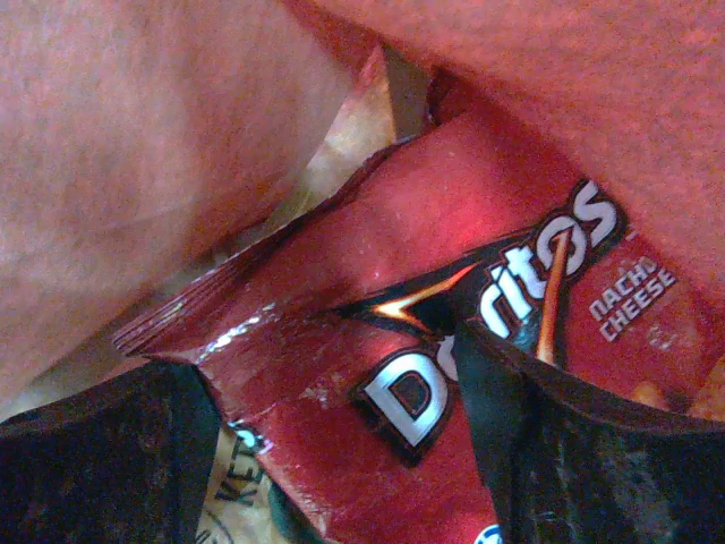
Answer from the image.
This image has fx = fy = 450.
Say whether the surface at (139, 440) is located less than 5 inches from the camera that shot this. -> yes
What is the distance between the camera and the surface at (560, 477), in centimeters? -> about 7.2 centimeters
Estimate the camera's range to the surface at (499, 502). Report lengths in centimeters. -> about 10.5 centimeters
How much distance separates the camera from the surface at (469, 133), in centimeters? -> about 15.8 centimeters
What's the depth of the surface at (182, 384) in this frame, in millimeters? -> about 103 millimeters
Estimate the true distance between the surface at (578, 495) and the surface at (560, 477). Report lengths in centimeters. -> about 0.6 centimeters
